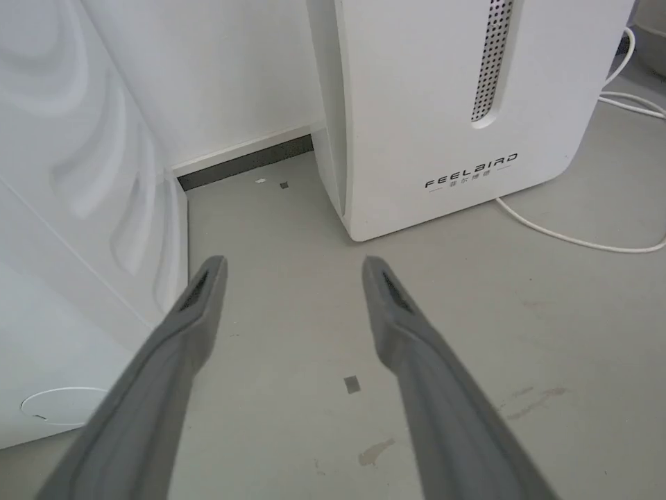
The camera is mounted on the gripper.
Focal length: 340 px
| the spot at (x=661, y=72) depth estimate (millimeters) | 805 |
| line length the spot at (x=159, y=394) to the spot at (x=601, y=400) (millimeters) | 488 |
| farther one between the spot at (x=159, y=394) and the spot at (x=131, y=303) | spot at (x=131, y=303) |
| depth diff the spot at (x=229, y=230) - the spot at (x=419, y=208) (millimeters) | 115 |
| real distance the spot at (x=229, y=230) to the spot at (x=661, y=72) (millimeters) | 1012 |
